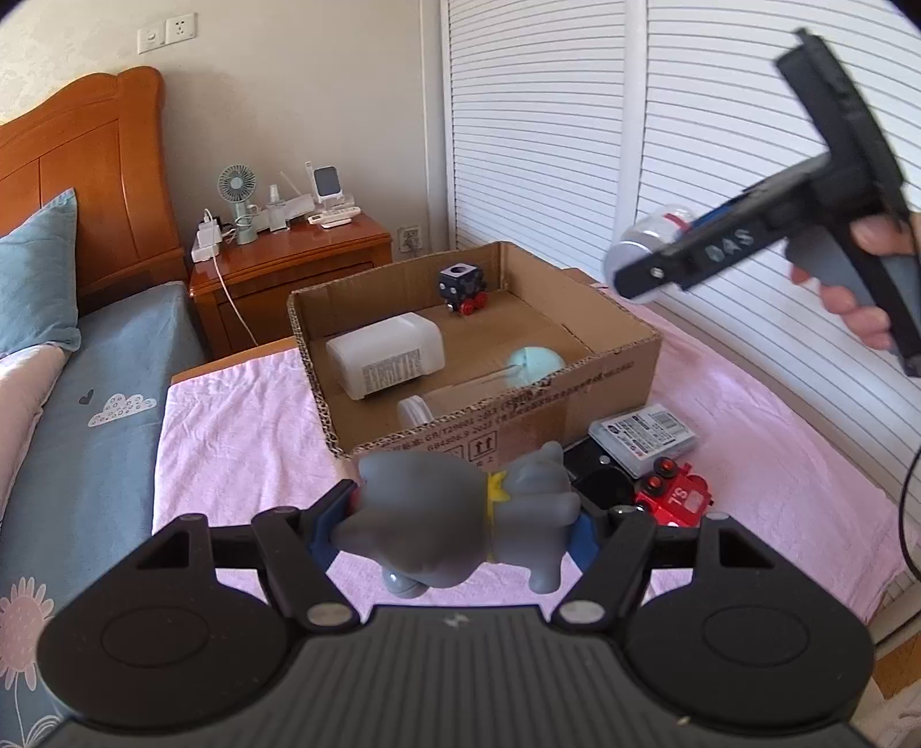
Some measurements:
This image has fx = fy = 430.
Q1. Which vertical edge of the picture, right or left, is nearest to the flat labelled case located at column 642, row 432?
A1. Right.

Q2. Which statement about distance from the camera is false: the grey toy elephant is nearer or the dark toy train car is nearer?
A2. The dark toy train car is nearer.

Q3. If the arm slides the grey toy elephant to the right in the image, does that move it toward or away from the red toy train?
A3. Toward.

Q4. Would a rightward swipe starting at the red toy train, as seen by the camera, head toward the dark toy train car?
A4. No.

